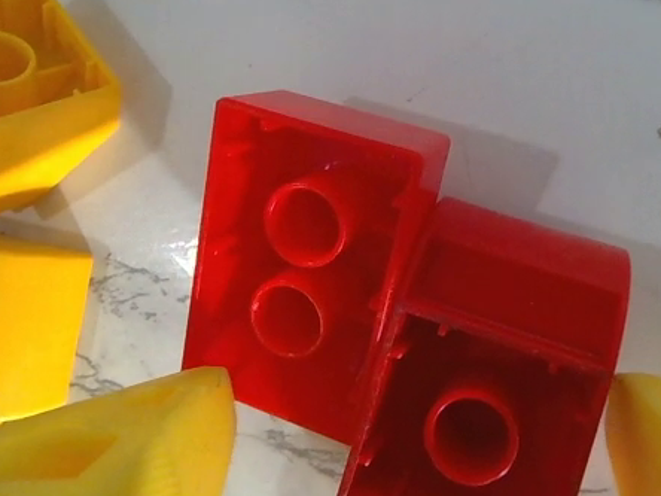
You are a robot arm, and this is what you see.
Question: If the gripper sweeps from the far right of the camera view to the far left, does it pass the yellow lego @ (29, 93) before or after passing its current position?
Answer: after

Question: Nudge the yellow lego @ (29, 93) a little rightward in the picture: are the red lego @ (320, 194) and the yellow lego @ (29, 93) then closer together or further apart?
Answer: closer together

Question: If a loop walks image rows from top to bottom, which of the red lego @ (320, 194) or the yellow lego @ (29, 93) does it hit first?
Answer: the yellow lego

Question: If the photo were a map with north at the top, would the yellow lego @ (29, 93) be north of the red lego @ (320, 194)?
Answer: yes

